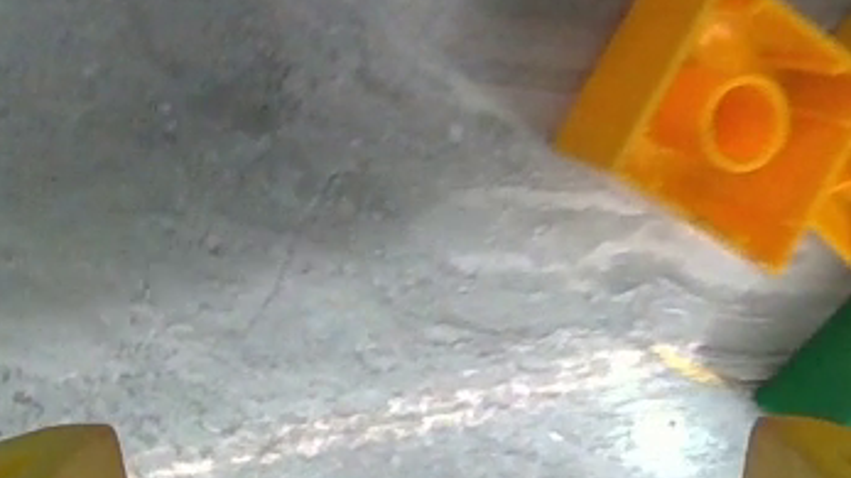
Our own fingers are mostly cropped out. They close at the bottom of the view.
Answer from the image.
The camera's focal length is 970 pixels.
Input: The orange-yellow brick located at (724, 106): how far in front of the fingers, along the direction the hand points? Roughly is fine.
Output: 2 inches
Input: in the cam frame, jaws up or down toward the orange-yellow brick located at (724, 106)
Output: up
